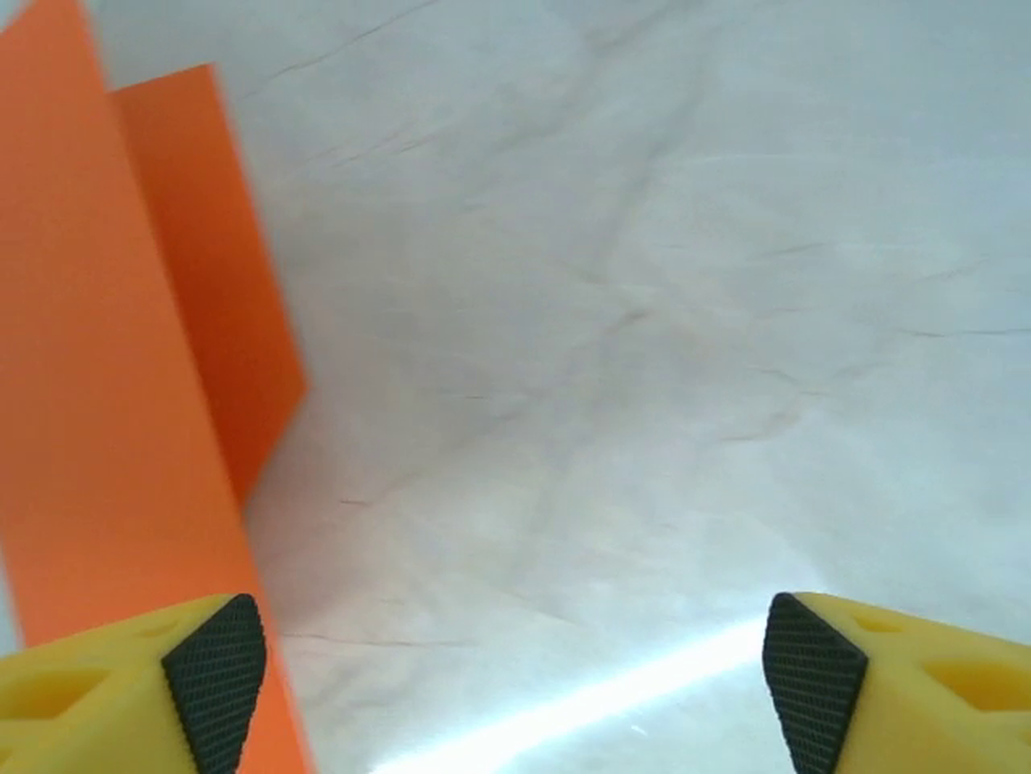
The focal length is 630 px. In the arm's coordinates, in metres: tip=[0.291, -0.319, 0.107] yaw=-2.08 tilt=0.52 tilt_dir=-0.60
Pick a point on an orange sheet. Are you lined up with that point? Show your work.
Orange sheet: pixel (181, 144)
Spot straight below the gripper: (491, 530)
Offset right in the image ≈ -0.090 m
Offset up in the image ≈ 0.112 m
Image right, in the arm's axes = (cos(yaw), sin(yaw)) = (cos(-2.08), sin(-2.08)) = (-0.487, -0.873)
Image up, in the arm's axes = (-sin(yaw), cos(yaw)) = (0.873, -0.487)
Move = offset right · image right + offset up · image up = -0.090 · (-0.487, -0.873) + 0.112 · (0.873, -0.487) = (0.142, 0.024) m
Goal = tip + move = (0.291, -0.319) + (0.142, 0.024) = (0.433, -0.295) m
Distance to move = √(0.142² + 0.024²) = 0.144 m
Lined up (within 0.02 m)? 0.144 ≥ 0.02, so no
